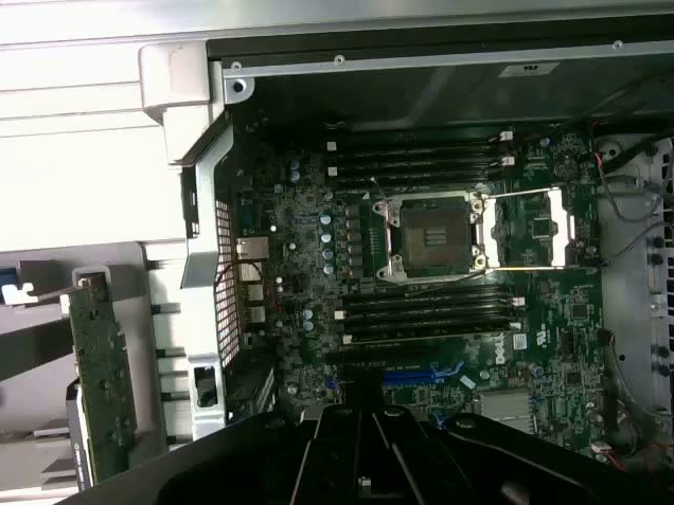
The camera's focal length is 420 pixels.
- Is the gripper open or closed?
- It looks closed.
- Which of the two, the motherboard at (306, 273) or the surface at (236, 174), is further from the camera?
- The motherboard at (306, 273) is more distant.
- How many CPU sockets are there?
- One
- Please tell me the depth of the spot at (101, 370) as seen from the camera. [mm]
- Roughly 307 mm.
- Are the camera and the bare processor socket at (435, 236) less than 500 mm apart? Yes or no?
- Yes.
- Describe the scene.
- An opened computer case holds a green circuit board with a square processor socket and long dark memory slots on either side of it. A separate green circuit board lies to the left on a grey surface, and the black gripper reaches in from the bottom. Loose cables run along the right side of the case.
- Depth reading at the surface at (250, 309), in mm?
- The surface at (250, 309) sits about 335 mm away.
